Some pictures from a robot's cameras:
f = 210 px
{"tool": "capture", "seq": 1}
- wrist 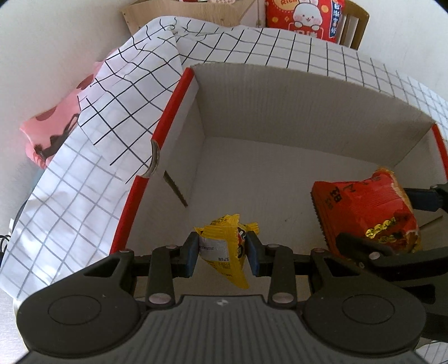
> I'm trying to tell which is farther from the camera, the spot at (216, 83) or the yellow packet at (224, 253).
the spot at (216, 83)
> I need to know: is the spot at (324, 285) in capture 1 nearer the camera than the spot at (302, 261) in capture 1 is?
yep
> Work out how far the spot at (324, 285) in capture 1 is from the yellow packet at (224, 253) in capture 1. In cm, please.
8.2 cm
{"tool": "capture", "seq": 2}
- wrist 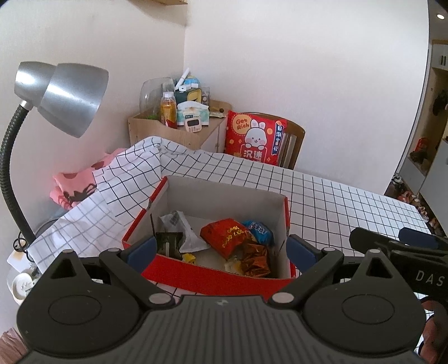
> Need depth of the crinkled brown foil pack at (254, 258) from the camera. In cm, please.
34.6 cm
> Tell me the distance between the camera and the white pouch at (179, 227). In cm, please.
44.0 cm
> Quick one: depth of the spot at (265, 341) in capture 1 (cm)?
4.2 cm
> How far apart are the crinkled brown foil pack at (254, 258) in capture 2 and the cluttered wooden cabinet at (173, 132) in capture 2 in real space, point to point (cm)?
60.3 cm
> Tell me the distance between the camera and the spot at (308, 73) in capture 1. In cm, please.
15.6 cm
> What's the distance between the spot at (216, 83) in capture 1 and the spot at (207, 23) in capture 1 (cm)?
36.0 cm
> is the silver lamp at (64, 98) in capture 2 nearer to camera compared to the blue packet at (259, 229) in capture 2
yep
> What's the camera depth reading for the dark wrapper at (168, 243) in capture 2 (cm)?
37.9 cm
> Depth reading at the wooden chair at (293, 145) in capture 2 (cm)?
121.1 cm
